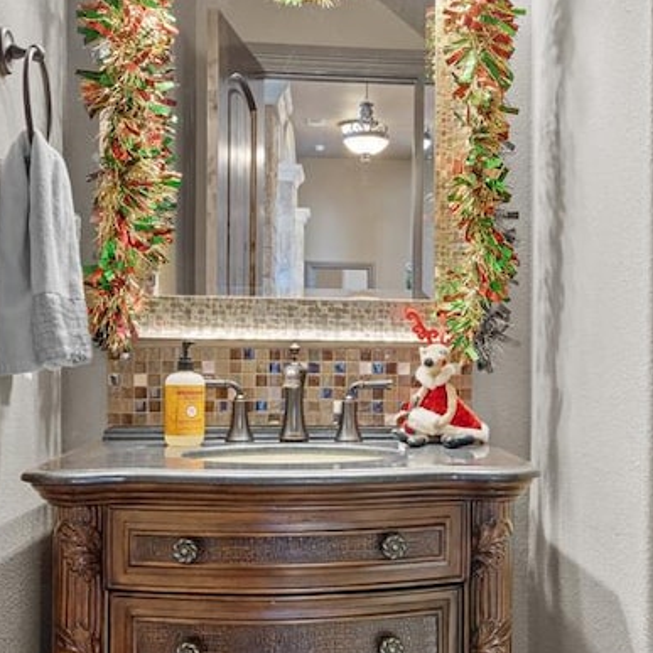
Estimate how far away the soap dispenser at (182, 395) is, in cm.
199.5
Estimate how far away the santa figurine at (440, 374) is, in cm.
202.0
